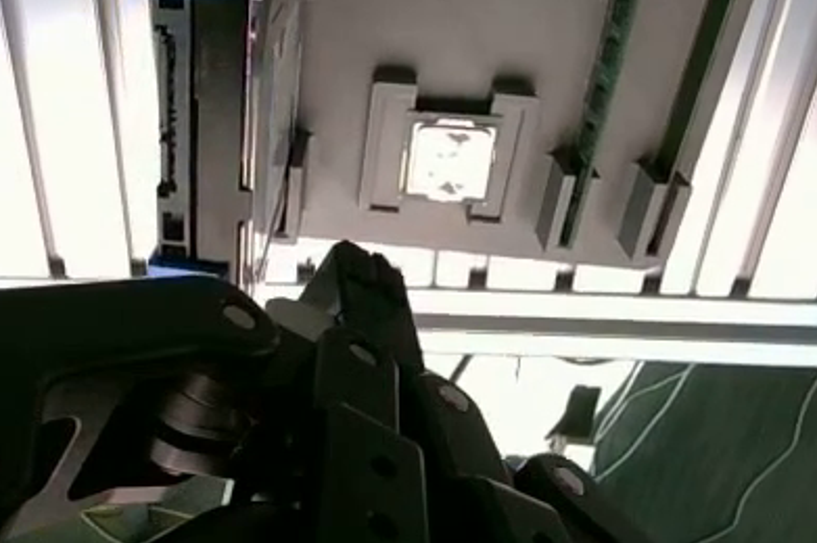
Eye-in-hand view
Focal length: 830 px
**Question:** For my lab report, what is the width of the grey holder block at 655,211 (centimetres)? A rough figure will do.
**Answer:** 2 centimetres

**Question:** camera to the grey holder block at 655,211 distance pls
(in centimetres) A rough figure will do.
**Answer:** 33 centimetres

